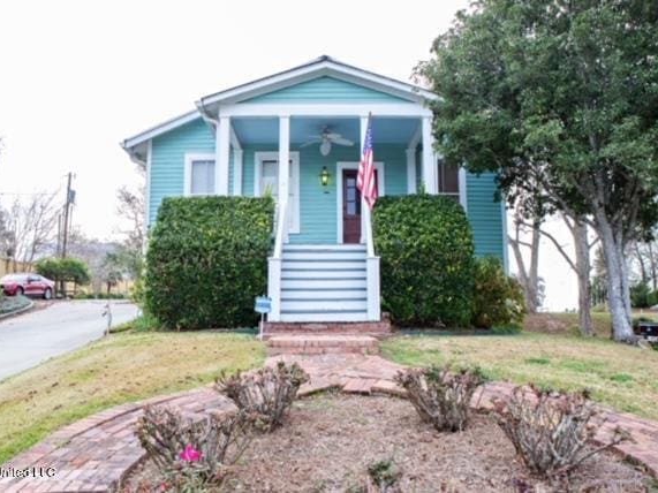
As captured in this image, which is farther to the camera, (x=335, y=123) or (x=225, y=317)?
(x=335, y=123)

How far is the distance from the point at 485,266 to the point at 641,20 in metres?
4.90

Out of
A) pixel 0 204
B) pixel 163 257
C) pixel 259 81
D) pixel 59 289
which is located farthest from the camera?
pixel 0 204

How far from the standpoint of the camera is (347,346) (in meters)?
6.16

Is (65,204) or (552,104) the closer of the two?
(552,104)

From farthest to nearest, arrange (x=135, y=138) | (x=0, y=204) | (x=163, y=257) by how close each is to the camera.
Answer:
(x=0, y=204)
(x=135, y=138)
(x=163, y=257)

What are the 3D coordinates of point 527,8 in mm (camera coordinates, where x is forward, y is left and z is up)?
(9177, -3572, 4290)

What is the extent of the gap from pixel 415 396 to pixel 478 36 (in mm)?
8088

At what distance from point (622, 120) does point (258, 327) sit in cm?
683

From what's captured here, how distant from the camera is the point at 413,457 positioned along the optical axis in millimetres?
2845

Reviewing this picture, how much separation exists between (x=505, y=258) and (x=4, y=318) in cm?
1573

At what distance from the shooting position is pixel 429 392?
3.31 m

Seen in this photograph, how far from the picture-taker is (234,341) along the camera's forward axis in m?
6.78

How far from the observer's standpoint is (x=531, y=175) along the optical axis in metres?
10.2

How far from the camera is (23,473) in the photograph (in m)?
2.74

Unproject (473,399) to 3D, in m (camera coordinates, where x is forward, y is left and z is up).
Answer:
(3.91, -1.11, -1.17)

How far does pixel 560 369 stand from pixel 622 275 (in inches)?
195

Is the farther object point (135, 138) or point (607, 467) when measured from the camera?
point (135, 138)

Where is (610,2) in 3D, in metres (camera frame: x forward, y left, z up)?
(8.49, -4.68, 4.06)

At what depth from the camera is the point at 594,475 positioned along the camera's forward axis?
2565 mm

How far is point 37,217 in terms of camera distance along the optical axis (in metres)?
37.6

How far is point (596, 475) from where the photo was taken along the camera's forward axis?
8.44 feet

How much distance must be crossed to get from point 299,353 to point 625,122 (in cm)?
626
